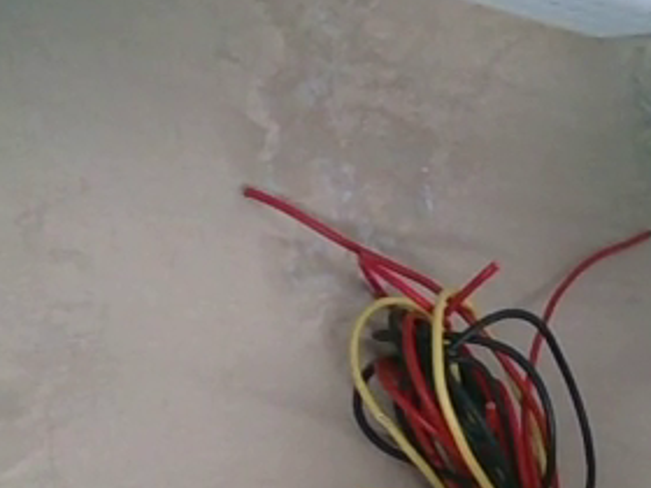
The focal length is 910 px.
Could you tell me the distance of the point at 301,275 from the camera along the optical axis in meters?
0.326

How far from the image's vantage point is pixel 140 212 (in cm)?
29.9

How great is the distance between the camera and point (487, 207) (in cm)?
37.4

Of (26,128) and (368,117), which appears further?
(368,117)

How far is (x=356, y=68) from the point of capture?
352mm

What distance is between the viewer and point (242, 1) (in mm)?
331

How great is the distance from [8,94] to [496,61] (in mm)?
201

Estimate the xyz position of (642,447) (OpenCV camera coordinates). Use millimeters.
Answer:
(143, 92, 401)

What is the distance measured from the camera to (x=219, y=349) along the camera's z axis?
0.305 meters

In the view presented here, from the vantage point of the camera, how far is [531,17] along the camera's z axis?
387 mm

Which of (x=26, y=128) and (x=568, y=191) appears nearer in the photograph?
(x=26, y=128)

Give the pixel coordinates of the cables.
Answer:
[475,435]

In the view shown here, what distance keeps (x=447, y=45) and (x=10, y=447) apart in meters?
0.229

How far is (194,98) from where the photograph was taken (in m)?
0.315

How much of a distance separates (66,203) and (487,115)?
18.0 centimetres

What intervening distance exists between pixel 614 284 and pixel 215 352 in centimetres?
19.6

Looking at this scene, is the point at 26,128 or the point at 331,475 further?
the point at 331,475

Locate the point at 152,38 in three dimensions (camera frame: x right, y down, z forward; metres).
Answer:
(-0.058, -0.068, 0.311)
